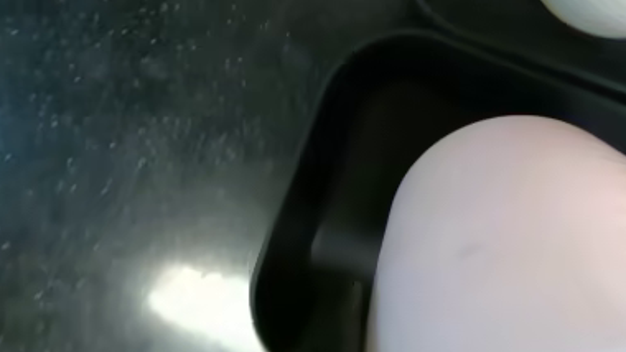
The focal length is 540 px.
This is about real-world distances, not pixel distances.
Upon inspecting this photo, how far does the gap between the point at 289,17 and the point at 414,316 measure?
12.1 cm

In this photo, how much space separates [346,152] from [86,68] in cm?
8.8

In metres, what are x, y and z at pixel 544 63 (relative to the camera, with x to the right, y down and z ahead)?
(0.072, -0.035, 0.160)

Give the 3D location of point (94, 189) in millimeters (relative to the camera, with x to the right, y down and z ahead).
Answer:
(-69, 4, 174)

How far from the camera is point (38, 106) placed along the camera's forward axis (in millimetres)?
175

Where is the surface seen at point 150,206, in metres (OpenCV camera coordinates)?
(-0.051, 0.009, 0.173)

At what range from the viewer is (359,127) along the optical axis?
0.167 m

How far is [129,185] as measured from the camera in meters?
0.174

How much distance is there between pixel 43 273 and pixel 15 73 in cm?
6.5

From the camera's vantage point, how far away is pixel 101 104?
0.173 metres

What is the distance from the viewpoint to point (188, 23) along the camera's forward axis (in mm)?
170

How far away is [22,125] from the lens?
0.175 meters

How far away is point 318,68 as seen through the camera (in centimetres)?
16.7

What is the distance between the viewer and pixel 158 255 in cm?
17.4

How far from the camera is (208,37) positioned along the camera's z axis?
0.169 metres

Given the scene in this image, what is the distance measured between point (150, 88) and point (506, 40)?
114mm

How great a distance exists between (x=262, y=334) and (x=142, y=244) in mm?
49
